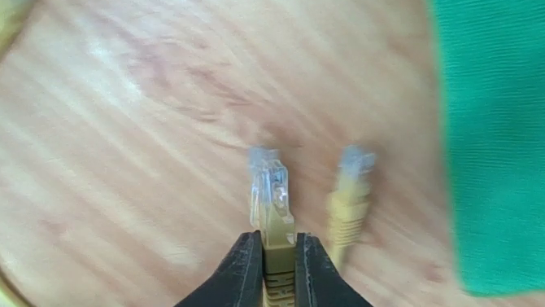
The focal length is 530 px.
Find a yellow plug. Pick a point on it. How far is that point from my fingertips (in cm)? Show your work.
Where the fingertips would meet: at (274, 245), depth: about 14.9 cm
Yellow plug: at (346, 203), depth: about 22.3 cm
Forward = object depth - fingertip depth = 22.3 - 14.9 = 7.4 cm
Right of the fingertips: about 3.0 cm
Down from the fingertips: about -0.9 cm
Total distance = sqrt(forward^2 + right^2 + down^2) = sqrt(7.4^2 + 3.0^2 + (-0.9)^2) = 8.0 cm
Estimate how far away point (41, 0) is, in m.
0.218
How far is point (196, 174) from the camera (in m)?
0.234
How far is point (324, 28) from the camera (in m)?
0.198
